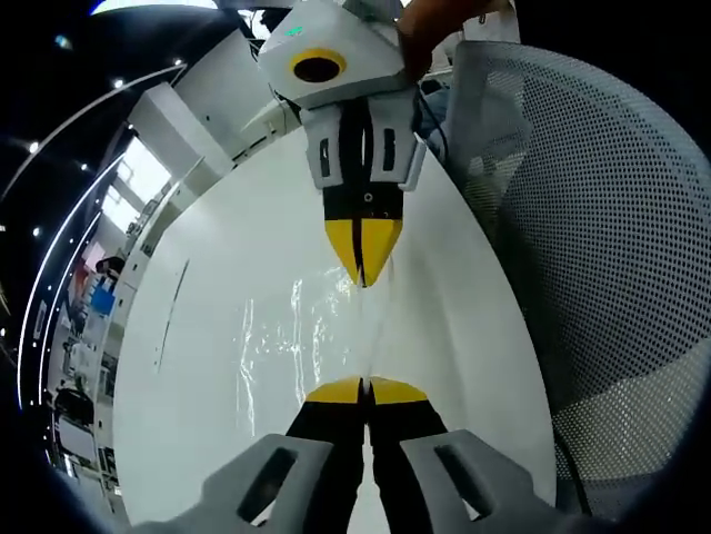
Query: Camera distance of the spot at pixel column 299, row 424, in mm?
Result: 71 mm
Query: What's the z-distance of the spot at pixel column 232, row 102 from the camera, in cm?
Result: 291.0 cm
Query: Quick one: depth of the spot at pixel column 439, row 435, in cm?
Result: 6.1 cm
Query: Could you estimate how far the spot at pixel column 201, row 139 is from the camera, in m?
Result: 2.656 m
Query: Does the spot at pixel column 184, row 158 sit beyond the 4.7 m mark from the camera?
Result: No
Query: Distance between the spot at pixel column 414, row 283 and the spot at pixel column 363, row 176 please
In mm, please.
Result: 105 mm
